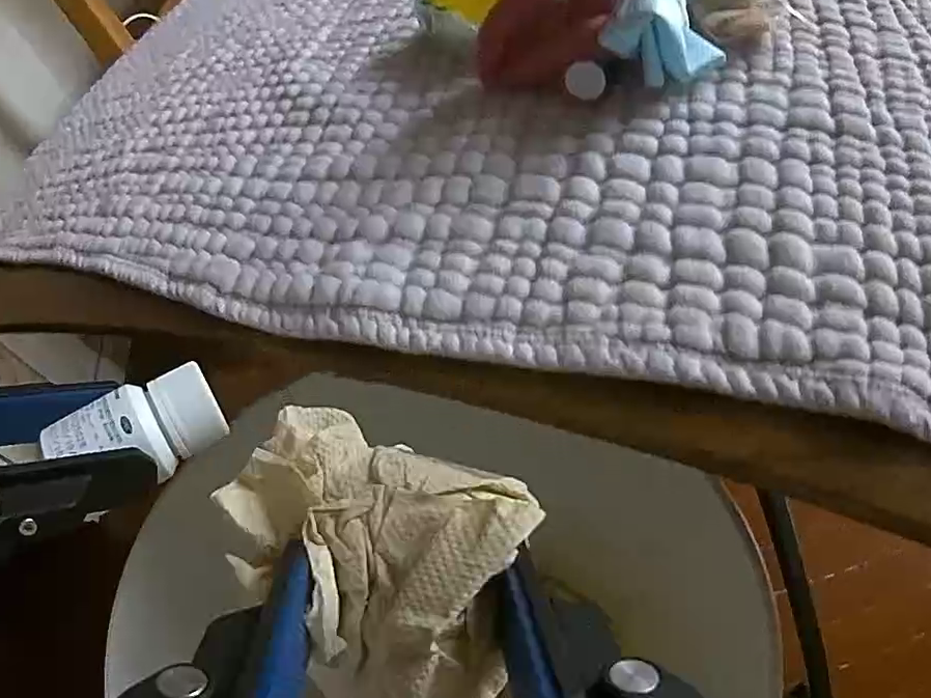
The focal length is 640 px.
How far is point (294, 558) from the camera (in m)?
0.11
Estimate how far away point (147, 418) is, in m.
0.15
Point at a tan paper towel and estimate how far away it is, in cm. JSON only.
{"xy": [406, 536], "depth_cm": 11.0}
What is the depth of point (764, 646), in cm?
17.8
